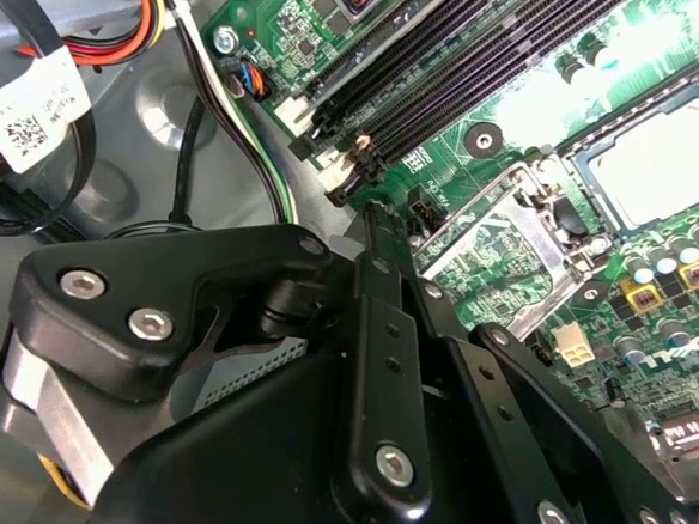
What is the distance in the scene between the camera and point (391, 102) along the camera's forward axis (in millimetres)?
146

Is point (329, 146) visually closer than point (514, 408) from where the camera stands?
No

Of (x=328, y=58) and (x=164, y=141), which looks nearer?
(x=328, y=58)

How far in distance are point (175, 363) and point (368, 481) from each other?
0.034m

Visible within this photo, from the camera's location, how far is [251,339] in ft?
0.358

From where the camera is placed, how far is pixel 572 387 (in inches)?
8.24

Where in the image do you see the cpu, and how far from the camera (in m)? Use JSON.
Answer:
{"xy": [661, 160], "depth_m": 0.143}

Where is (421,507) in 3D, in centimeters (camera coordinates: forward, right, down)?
(6.2, 0.9, 3.2)

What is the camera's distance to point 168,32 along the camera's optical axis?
153 mm

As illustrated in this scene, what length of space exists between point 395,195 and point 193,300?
0.100 m

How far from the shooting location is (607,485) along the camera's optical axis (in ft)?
0.272

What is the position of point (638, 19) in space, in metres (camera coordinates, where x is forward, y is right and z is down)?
(0.129, 0.079, -0.066)

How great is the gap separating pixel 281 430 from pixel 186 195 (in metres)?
0.139

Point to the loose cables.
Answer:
[218, 111]

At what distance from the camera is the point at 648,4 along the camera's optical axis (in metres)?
0.127

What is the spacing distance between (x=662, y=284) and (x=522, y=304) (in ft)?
0.163

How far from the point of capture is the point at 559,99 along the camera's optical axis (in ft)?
0.469

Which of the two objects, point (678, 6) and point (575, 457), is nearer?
point (575, 457)

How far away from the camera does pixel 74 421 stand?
0.068 meters
